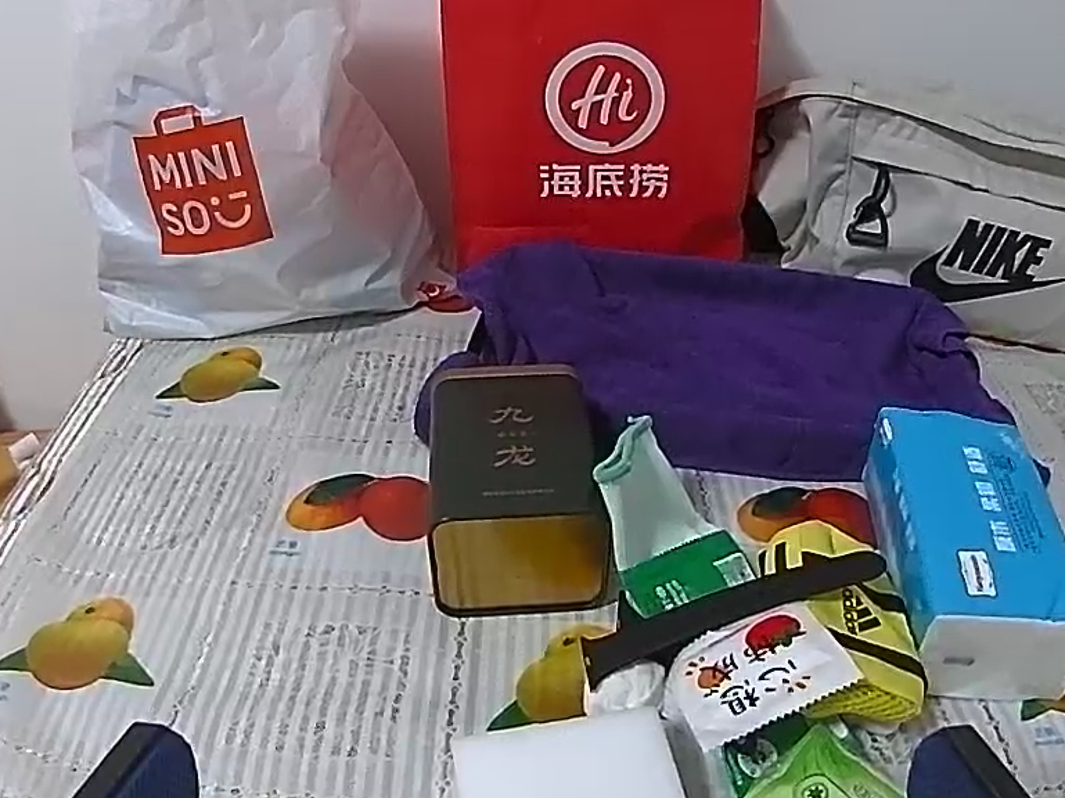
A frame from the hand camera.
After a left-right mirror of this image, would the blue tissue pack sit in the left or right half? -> Left.
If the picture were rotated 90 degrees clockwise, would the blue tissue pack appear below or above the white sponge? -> Below.
